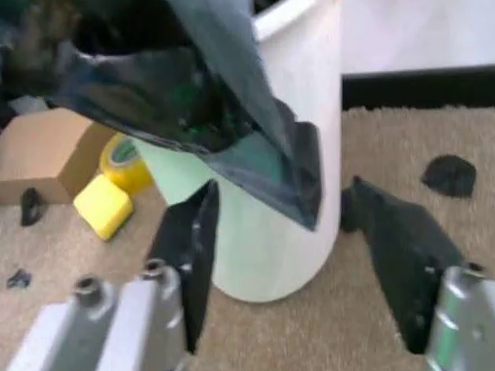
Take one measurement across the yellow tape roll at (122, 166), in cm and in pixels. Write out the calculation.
Physical span ≈ 11.5 cm
Edge pixels: (108, 142), (137, 192)
Apparent span = √((137 − 108)² + (192 − 142)²) = 58 px
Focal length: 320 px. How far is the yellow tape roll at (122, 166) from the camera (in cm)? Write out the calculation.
Distance from the camera = focal length × physical span / apparent span = 320 × 11.5 / 58 = 63.4 cm
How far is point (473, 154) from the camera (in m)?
0.439
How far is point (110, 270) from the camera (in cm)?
50.9
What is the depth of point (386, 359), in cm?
33.1
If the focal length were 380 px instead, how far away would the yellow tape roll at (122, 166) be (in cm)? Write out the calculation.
Distance from the camera = focal length × physical span / apparent span = 380 × 11.5 / 58 = 75.3 cm
